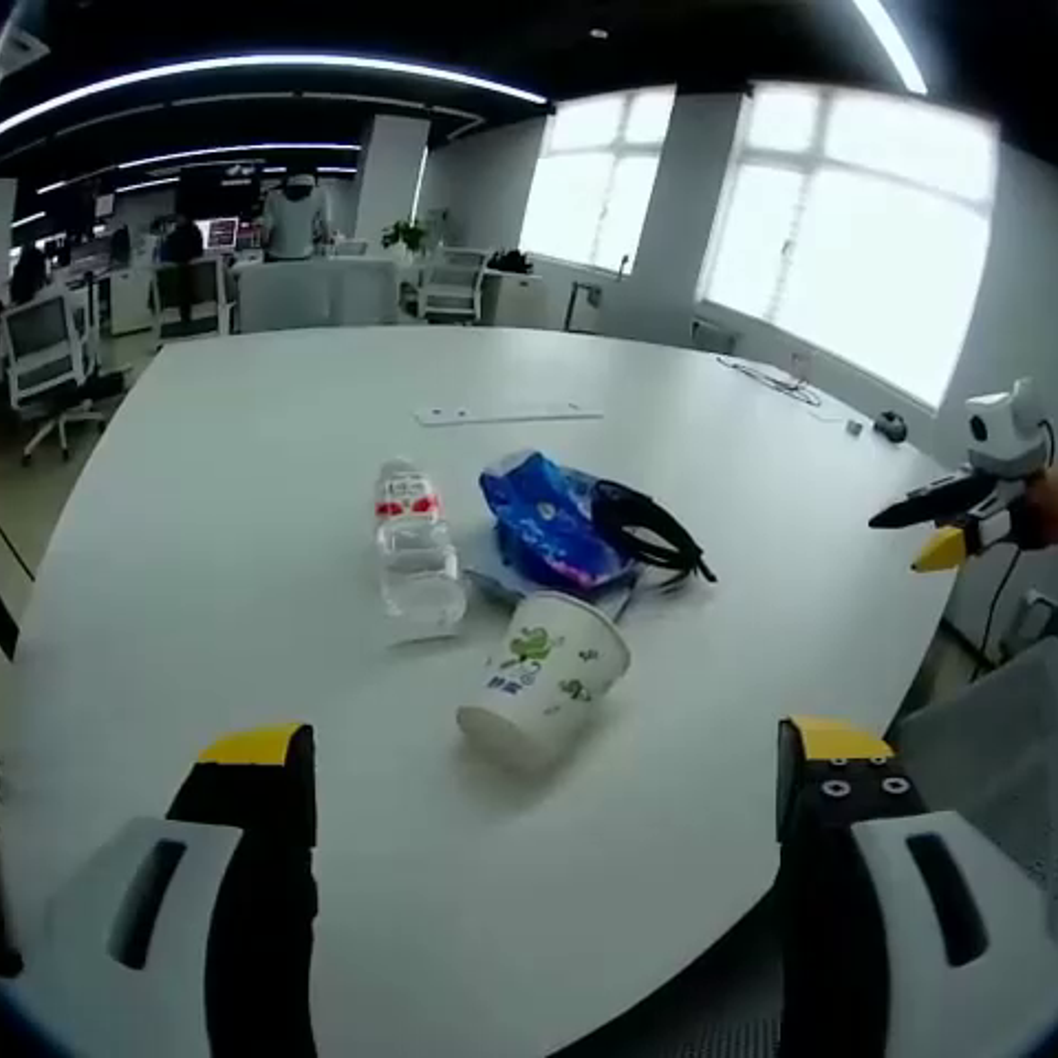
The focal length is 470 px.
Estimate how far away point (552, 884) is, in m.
0.173
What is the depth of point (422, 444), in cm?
51.5
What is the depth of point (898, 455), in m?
1.184
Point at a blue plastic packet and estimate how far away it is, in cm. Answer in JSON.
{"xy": [541, 501], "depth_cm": 39.0}
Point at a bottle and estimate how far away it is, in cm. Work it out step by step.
Location: (417, 563)
Endpoints: (378, 556), (451, 541)
Size in the image = √((451 - 378)² + (556 - 541)²) = 75 px
Actual size ≈ 5.0 cm
Depth = focal length · actual size / size in the image = 470 · 5.0 / 75 = 31.3 cm
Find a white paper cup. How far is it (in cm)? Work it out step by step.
Location: (560, 660)
Endpoints: (496, 651), (590, 713)
Size in the image = √((590 - 496)² + (713 - 651)²) = 113 px
Actual size ≈ 5.7 cm
Depth = focal length · actual size / size in the image = 470 · 5.7 / 113 = 23.7 cm
